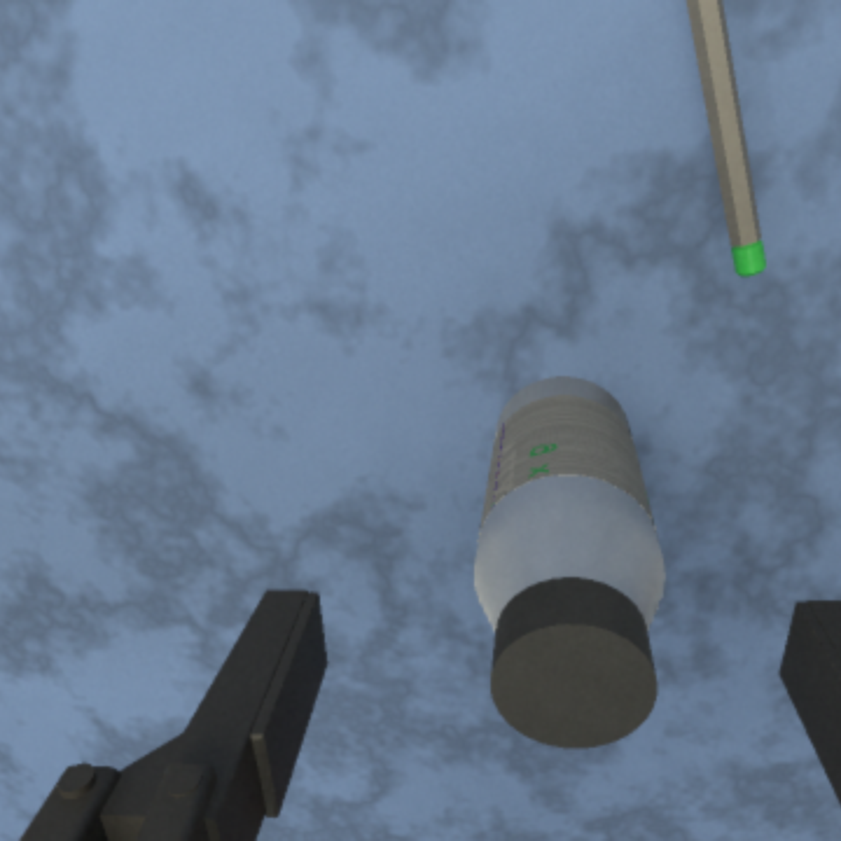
- claw tip to the pencil distance (cm): 12.6
- pre-approach end effector alignment for the bottle (cm): right: 0.2, then up: 1.6
- required end effector move to reach pixel (x=414, y=122) (cm): left: 3.5, then up: 9.3, then forward: 8.8
- end effector approach distance pixel (x=5, y=599) (cm): 9.6
- pixel (x=5, y=599) L-R distance from jaws (cm): left: 20.0
